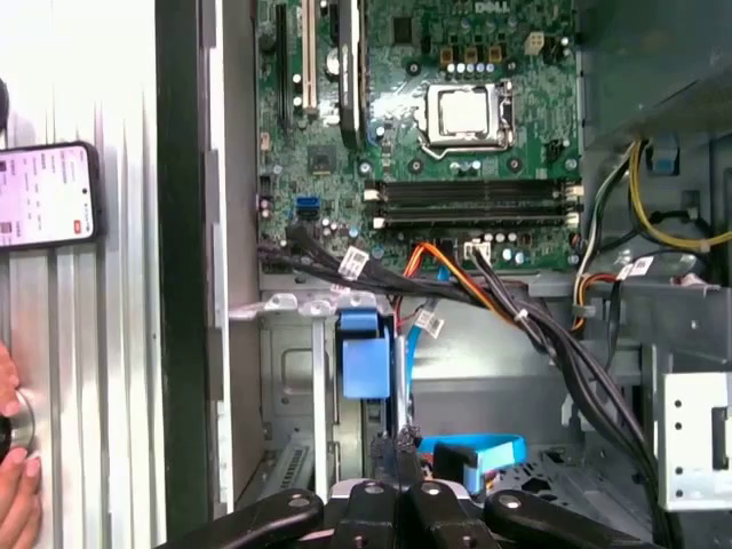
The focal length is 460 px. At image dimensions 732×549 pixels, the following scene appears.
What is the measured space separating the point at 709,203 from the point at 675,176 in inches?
1.30

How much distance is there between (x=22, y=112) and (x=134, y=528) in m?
0.352

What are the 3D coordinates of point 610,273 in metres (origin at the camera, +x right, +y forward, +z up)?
(0.189, 0.346, 0.005)

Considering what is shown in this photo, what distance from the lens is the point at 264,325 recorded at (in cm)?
36.0

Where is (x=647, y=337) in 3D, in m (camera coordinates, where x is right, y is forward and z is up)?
(0.167, 0.264, -0.034)

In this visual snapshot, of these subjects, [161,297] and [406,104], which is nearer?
[161,297]

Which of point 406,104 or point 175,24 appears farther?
point 406,104

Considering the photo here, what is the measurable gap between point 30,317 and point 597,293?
0.438 metres

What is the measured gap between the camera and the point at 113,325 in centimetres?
36.5

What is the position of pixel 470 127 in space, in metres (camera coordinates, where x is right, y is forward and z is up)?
(0.079, 0.338, 0.115)

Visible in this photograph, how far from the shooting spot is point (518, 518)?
103 mm

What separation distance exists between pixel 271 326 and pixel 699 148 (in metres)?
0.365

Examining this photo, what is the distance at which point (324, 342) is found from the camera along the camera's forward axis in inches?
8.25

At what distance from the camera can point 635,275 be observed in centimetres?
27.1

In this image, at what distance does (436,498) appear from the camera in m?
0.110

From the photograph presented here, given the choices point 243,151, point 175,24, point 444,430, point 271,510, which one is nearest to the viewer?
point 271,510

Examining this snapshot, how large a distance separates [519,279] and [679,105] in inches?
5.90

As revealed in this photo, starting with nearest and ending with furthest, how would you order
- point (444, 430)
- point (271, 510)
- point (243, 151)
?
point (271, 510), point (243, 151), point (444, 430)

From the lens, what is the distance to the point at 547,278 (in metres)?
0.351

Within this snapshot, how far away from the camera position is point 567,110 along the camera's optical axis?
344 mm

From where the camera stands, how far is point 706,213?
1.148 feet

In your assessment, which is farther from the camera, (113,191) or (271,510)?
(113,191)

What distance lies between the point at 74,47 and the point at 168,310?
30.9 cm
